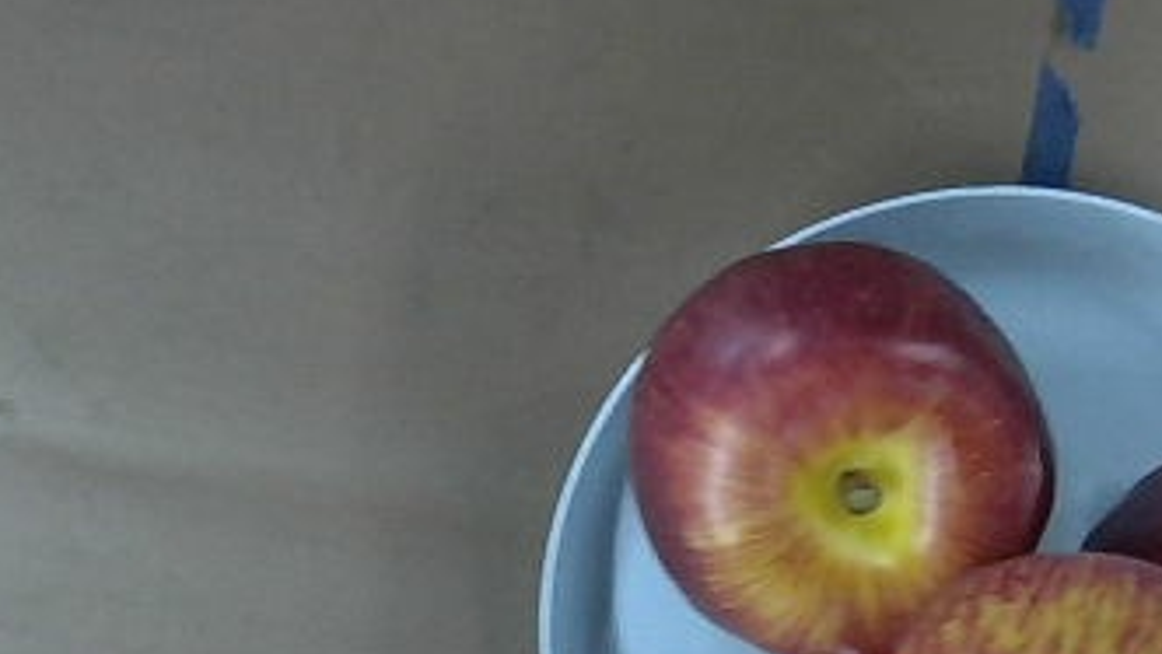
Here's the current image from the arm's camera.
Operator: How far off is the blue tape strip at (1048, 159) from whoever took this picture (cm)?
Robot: 33.7 centimetres
